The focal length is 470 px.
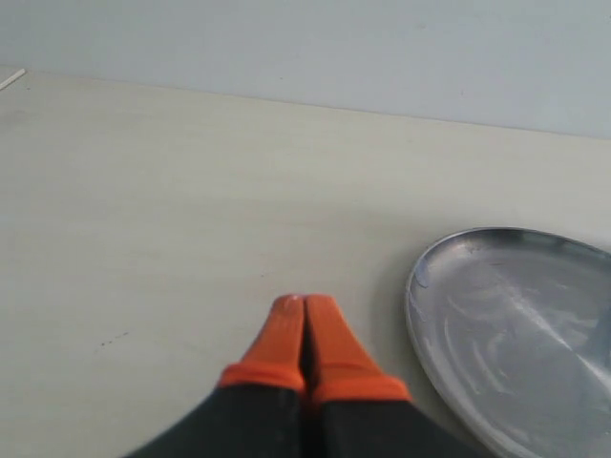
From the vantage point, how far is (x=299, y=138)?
0.570 meters

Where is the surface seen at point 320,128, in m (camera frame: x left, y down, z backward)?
(-0.021, -0.102, -0.602)

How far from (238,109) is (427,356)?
421mm

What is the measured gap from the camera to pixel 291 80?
64.3 centimetres

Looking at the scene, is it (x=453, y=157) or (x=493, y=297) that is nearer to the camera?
(x=493, y=297)

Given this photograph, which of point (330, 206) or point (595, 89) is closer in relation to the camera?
point (330, 206)

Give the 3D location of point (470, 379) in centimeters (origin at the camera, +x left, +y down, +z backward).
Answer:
(-10.9, 11.2, -30.9)

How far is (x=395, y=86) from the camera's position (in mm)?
645

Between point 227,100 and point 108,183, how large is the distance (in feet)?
0.787

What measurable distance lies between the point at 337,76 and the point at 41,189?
38.7 centimetres

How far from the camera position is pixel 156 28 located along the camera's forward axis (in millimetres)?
606

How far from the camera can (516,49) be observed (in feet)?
2.011

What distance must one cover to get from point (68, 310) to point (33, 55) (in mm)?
455

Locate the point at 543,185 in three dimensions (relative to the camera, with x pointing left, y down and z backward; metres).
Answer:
(-0.275, -0.026, -0.543)

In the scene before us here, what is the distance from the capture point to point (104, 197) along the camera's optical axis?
43.1 centimetres

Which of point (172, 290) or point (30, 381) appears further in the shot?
point (172, 290)

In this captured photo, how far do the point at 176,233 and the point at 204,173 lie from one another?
0.102m

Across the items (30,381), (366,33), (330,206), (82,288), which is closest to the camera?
(30,381)

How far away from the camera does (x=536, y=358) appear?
1.084ft

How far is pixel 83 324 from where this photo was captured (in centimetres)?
31.4

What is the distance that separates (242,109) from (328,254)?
298 millimetres

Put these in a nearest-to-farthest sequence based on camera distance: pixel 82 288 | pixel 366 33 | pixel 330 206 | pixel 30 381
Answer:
pixel 30 381, pixel 82 288, pixel 330 206, pixel 366 33

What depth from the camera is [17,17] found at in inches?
23.63
